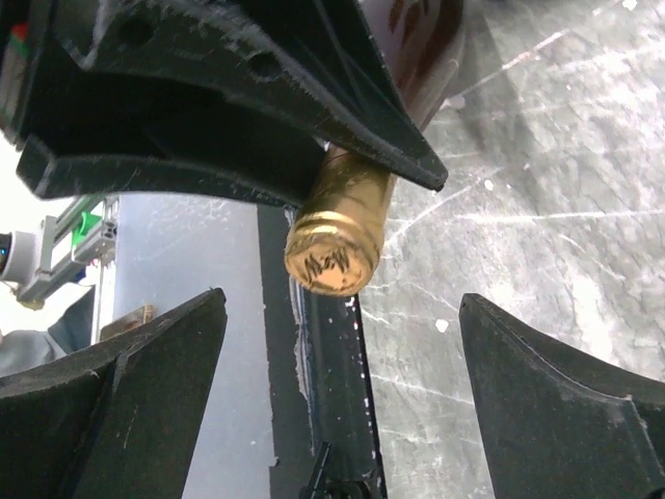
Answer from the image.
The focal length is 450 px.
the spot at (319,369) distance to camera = 39.6 centimetres
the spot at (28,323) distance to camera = 107.9 centimetres
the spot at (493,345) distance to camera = 10.9 centimetres
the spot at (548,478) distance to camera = 7.8 centimetres
